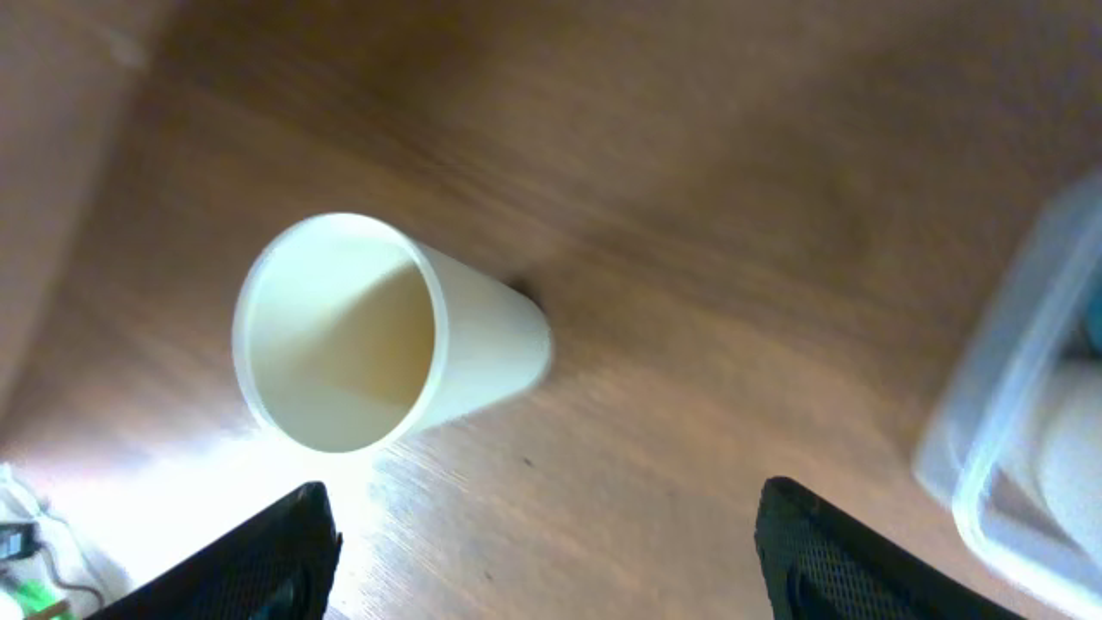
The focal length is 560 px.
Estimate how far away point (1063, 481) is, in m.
0.272
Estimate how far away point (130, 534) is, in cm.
45.1
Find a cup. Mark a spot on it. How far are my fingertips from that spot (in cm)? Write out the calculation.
Where the fingertips would meet: pixel (547, 509), depth ≈ 9.5 cm
Cup: pixel (388, 341), depth ≈ 29.1 cm
Forward = object depth − fingertip depth = 29.1 − 9.5 = 19.6 cm
Right of the fingertips ≈ -8.5 cm
Down from the fingertips ≈ -1.8 cm
Distance = √(forward² + right² + down²) = √(19.6² + (-8.5)² + (-1.8)²) = 21.4 cm
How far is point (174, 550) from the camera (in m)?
0.435
